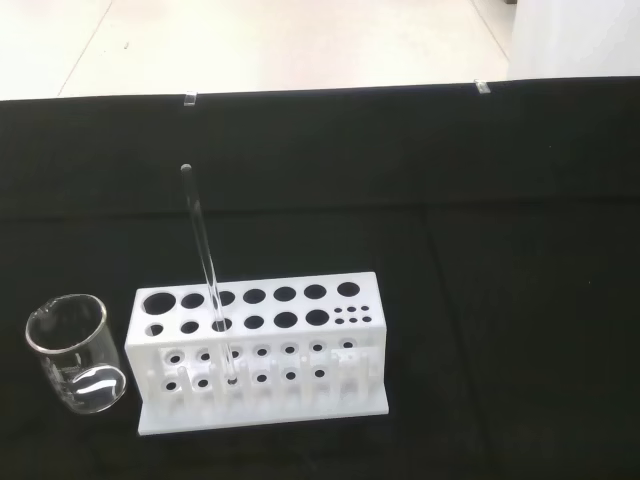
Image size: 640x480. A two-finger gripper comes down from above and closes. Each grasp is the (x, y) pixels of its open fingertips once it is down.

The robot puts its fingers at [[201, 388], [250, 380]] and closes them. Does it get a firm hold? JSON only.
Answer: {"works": false, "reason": "misses"}

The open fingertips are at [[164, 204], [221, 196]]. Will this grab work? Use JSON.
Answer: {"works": true}

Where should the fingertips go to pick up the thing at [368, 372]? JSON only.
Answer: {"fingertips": [[163, 194], [226, 196]]}

